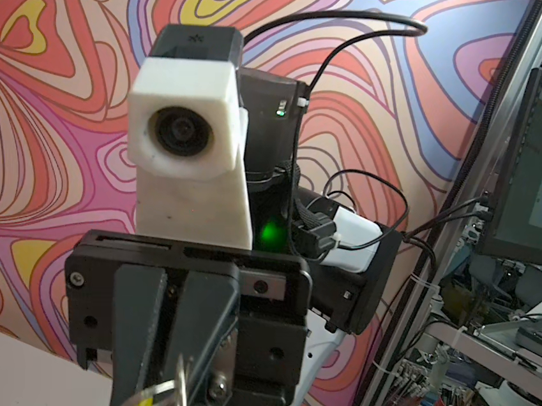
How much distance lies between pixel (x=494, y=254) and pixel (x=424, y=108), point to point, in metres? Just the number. 0.249
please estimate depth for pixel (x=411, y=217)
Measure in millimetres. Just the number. 809
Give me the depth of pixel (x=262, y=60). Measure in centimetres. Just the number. 73.6
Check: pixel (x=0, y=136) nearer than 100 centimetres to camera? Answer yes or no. yes
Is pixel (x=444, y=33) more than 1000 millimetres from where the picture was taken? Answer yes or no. no
